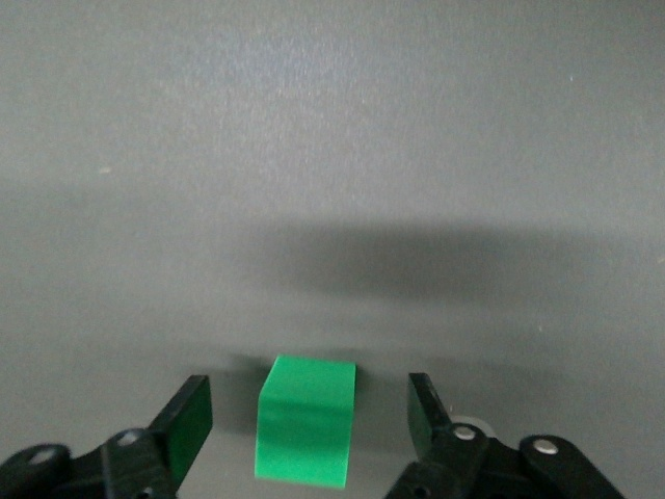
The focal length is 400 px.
What distance is the spot at pixel [120, 449] from the camera at, in centimetres?
Answer:
10.5
From the camera, how far is the spot at pixel [8, 340], in centimetres?
Answer:
18.3
What's the depth of the spot at pixel [453, 373] in this frame, in centimetres?
Answer:
17.1
Which one is less deep in the scene, the spot at pixel [513, 446] or the spot at pixel [103, 481]?
Answer:
spot at pixel [103, 481]
